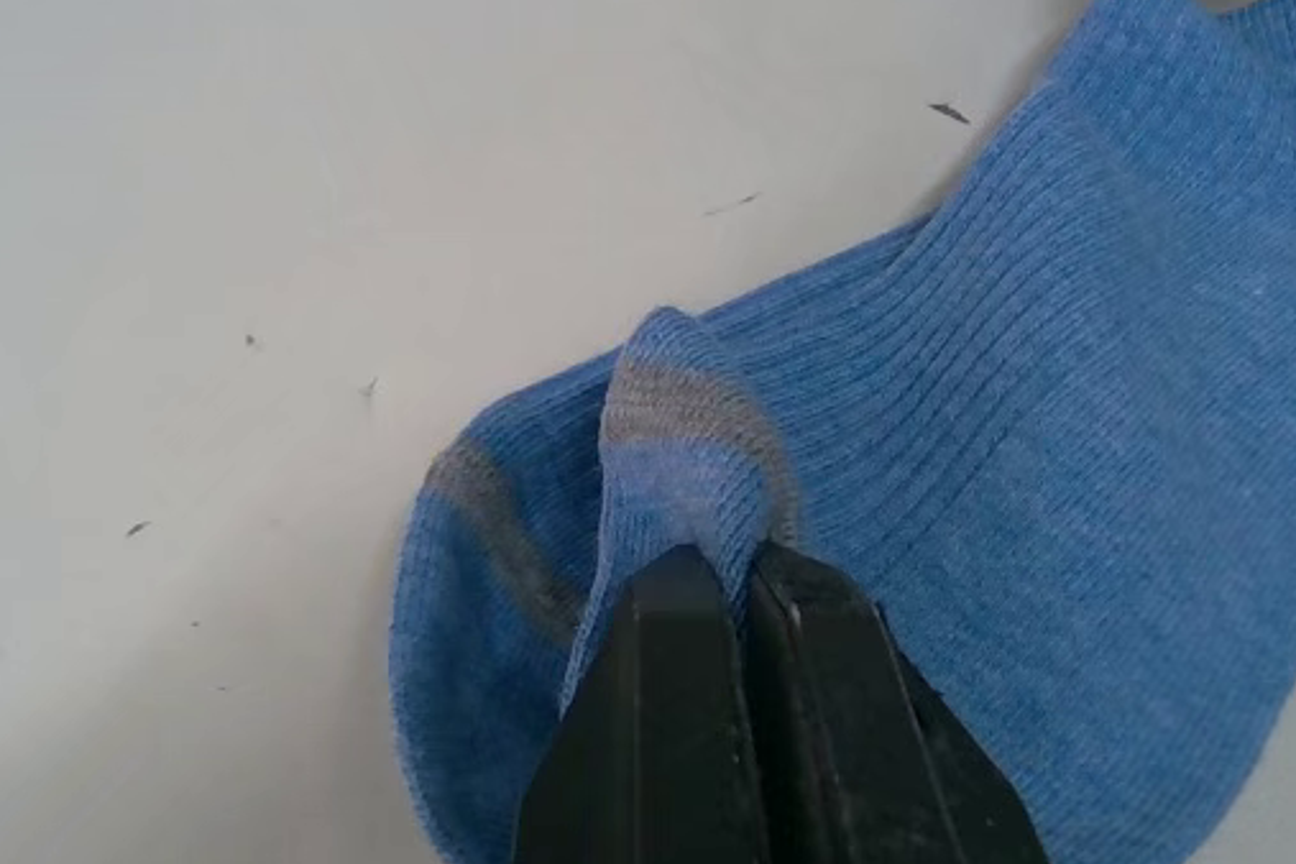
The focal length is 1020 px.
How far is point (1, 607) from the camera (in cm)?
12.3
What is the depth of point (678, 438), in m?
0.100
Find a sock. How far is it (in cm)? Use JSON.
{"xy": [1108, 415], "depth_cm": 13.5}
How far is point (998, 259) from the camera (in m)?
0.139
